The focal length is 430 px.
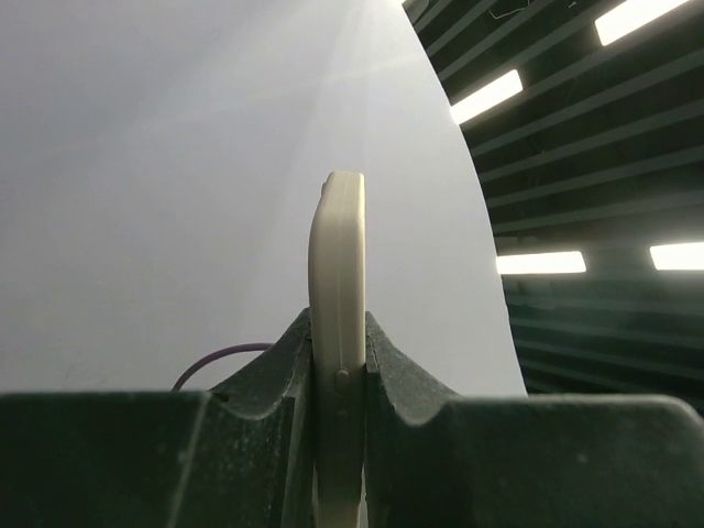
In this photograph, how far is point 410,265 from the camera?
79.9 centimetres

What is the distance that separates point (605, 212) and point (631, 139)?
384mm

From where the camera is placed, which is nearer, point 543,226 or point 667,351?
point 667,351

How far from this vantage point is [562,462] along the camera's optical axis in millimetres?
31

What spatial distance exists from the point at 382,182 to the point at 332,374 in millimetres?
706

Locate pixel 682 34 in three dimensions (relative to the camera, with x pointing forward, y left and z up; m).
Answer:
(1.630, -1.294, 0.890)

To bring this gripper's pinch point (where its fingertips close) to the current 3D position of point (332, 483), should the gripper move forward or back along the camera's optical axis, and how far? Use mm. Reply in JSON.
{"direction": "back", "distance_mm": 45}

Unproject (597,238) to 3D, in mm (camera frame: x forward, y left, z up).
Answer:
(2265, -1346, 156)

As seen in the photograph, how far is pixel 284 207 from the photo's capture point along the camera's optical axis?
718 mm

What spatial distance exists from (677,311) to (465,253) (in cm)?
185.0

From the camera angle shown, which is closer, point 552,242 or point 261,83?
point 261,83

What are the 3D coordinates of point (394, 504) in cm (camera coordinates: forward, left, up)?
(6.2, -0.7, -3.5)

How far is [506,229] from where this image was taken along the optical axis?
277.6 centimetres

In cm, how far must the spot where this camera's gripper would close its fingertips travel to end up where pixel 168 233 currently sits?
58.5

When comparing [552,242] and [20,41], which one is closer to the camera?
[20,41]

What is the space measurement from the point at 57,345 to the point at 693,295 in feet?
8.022

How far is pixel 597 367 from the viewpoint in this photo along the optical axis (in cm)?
253.5

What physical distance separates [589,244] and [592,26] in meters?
1.067

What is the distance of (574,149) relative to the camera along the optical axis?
7.059ft

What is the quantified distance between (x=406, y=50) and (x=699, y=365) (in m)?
2.232

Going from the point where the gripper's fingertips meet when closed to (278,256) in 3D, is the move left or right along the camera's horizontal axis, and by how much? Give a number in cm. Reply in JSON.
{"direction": "left", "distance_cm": 10.5}

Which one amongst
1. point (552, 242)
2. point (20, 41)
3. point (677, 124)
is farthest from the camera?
point (552, 242)

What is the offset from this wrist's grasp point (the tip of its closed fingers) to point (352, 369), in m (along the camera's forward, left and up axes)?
(-0.050, -0.004, -0.005)

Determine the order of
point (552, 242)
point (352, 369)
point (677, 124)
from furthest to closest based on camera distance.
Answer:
1. point (552, 242)
2. point (677, 124)
3. point (352, 369)

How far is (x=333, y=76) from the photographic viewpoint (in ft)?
2.481

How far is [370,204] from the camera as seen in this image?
0.770m

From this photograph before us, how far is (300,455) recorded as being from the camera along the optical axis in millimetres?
79
